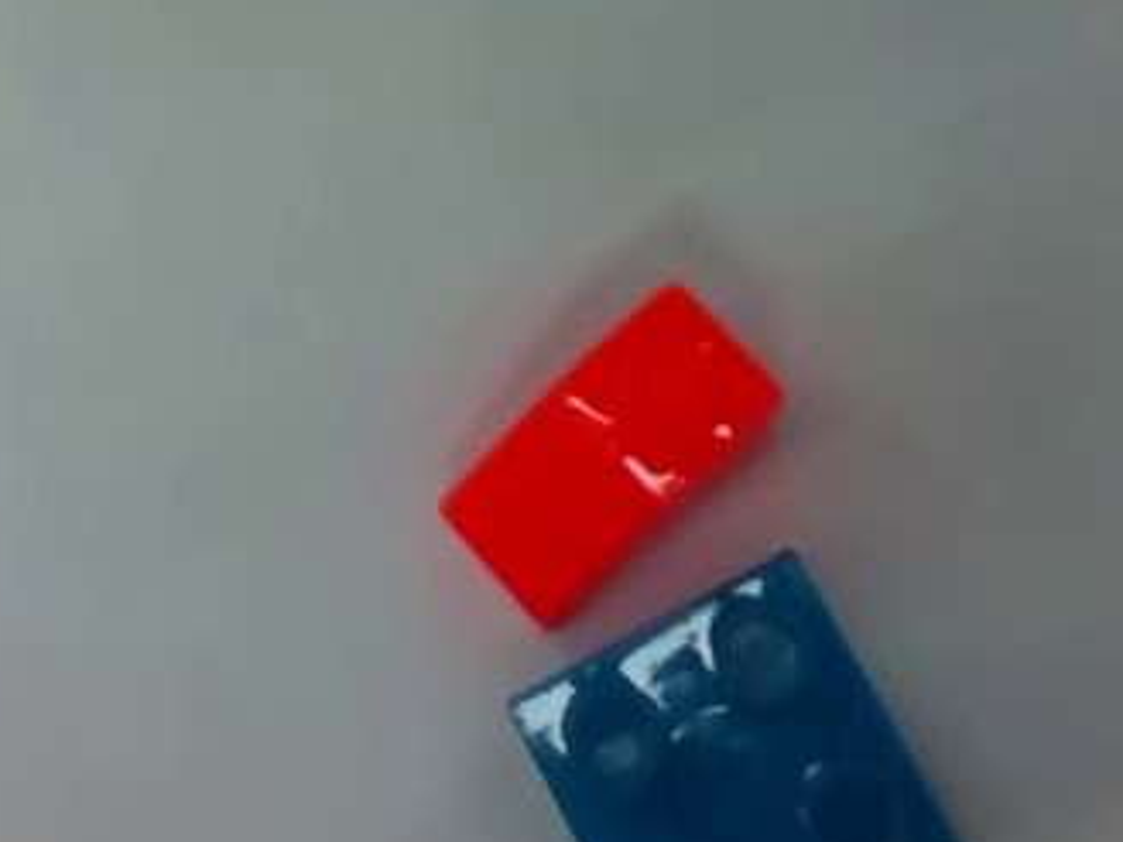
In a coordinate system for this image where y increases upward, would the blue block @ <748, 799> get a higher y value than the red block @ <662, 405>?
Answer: No
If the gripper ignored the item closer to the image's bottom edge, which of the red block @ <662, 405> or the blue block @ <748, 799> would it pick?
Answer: The red block
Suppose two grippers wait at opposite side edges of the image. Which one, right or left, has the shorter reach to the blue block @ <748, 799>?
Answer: Right
